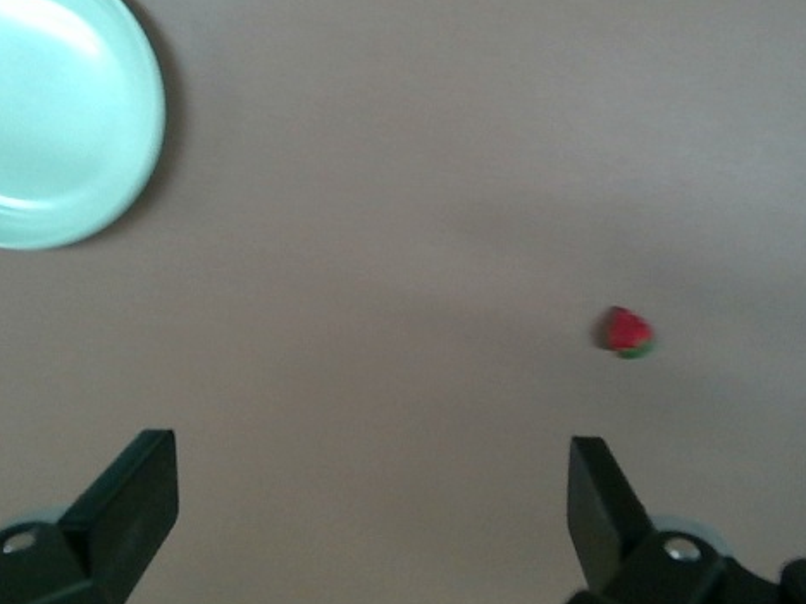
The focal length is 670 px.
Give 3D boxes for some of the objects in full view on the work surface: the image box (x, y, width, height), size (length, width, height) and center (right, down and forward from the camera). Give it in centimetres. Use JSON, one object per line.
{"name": "red strawberry", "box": [601, 306, 53, 54], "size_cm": [3.7, 3.2, 2.1], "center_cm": [16.8, 2.5, 50.1]}

